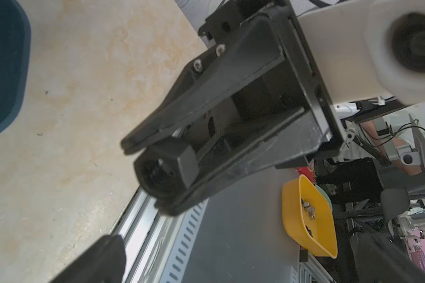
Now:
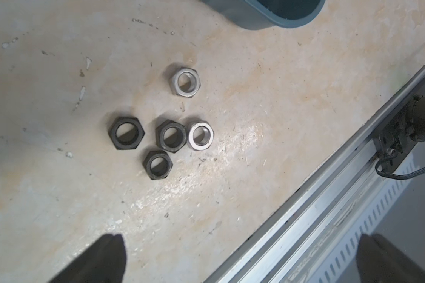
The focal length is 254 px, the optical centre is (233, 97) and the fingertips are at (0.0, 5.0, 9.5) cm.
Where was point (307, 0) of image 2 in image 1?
[6, 104]
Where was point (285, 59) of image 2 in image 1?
[24, 156]
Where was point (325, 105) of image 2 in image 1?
[97, 174]
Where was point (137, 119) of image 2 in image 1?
out of view
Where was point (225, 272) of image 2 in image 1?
out of view
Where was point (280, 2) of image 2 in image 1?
out of view
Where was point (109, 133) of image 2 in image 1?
out of view
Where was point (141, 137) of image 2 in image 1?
out of view
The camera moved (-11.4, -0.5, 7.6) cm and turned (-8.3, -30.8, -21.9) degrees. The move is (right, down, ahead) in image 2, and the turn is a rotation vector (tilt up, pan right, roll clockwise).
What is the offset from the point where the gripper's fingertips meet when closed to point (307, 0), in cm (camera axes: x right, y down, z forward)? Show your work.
In image 1: (6, 104)
Lens distortion: small
Corrected for the turn = (6, 104) rotated by (8.3, 30.8, 21.9) degrees = (195, 26)
Parallax in x = 195 - 307 = -112 px
Pixels from centre = 195 - 233 = -38 px
Depth = (focal length × move right - pixels from centre × move ahead) / parallax = (254 × (-11.4) - (-38) × 7.6) / (-112) = (-2895.6 - (-288.8)) / (-112) = -2606.8 / (-112) = 23.3 cm
Right of the camera ≈ 6.8 cm
Down from the camera ≈ -8.4 cm
From the fingertips = (right, down, depth) - fingertips = (6.8, -8.4, 23.3) - (0.0, 5.0, 9.5) = (6.8, -13.4, 13.8) cm
Between the fingers? no
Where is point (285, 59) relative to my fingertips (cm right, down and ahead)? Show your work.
In image 1: (24, 156)
Lens distortion: small
Corrected for the turn = (24, 156) rotated by (8.3, 30.8, 21.9) degrees = (194, 69)
Parallax in x = 194 - 285 = -91 px
Pixels from centre = 194 - 233 = -39 px
Depth = (focal length × move right - pixels from centre × move ahead) / parallax = (254 × (-11.4) - (-39) × 7.6) / (-91) = (-2895.6 - (-296.4)) / (-91) = -2599.2 / (-91) = 28.6 cm
Right of the camera ≈ 5.9 cm
Down from the camera ≈ -4.0 cm
From the fingertips = (right, down, depth) - fingertips = (5.9, -4.0, 28.6) - (0.0, 5.0, 9.5) = (5.9, -9.0, 19.1) cm
Between the fingers? no
